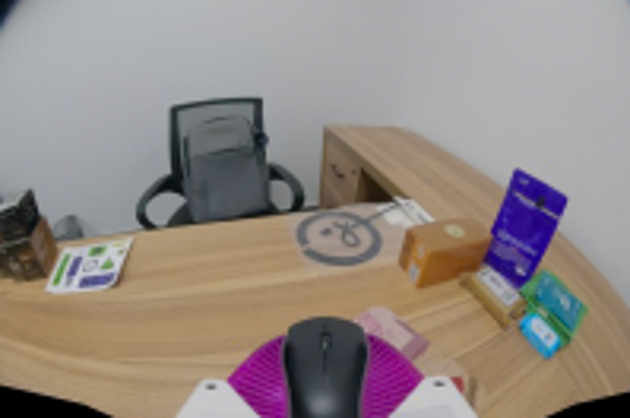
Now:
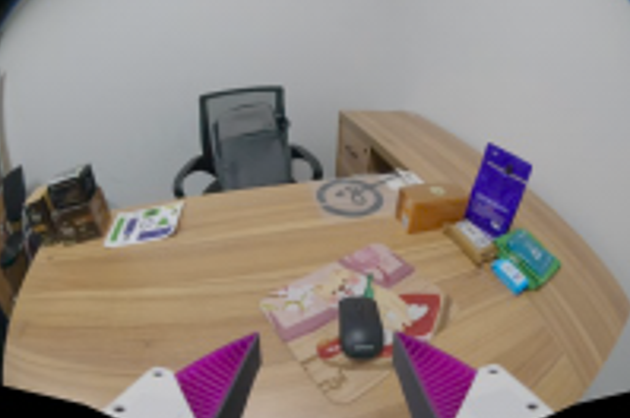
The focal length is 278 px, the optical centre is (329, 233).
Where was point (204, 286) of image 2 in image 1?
[146, 367]
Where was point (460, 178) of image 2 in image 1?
[471, 209]
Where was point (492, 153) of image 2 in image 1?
[520, 182]
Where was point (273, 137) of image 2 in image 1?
[250, 155]
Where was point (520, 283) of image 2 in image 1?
[552, 344]
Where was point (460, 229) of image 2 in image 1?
[482, 280]
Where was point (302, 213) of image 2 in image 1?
[277, 261]
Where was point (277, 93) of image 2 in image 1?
[255, 105]
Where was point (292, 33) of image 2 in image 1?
[276, 40]
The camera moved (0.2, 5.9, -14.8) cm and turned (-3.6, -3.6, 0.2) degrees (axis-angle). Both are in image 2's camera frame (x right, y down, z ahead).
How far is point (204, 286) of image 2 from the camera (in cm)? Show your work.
Same point in image 1: (146, 367)
Lens distortion: too large to triangulate
Estimated depth: about 41.9 cm
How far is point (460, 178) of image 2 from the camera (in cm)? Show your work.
Same point in image 1: (471, 209)
Lens distortion: too large to triangulate
Estimated depth: about 80.3 cm
